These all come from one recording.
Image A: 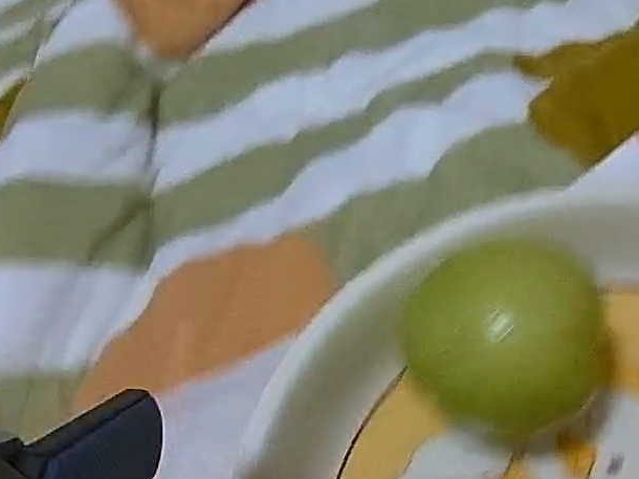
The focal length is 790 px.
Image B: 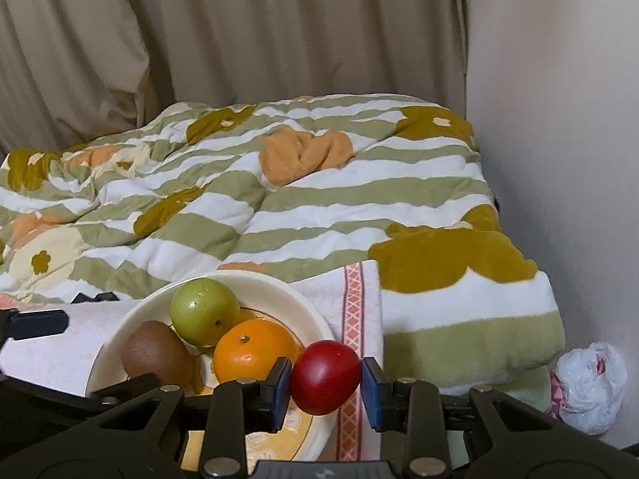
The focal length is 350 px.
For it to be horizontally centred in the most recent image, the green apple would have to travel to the right.
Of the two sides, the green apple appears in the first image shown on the right.
